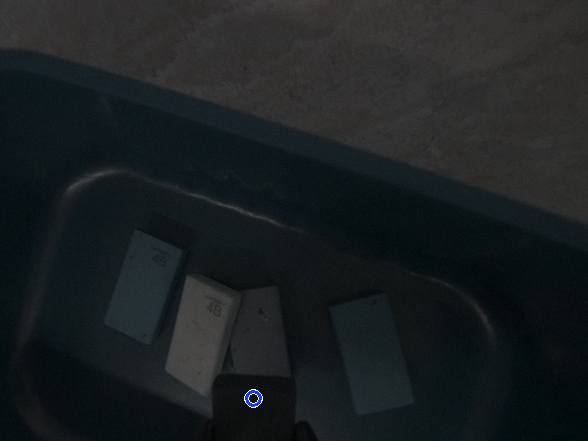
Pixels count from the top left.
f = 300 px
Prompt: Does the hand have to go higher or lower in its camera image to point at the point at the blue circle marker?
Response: up

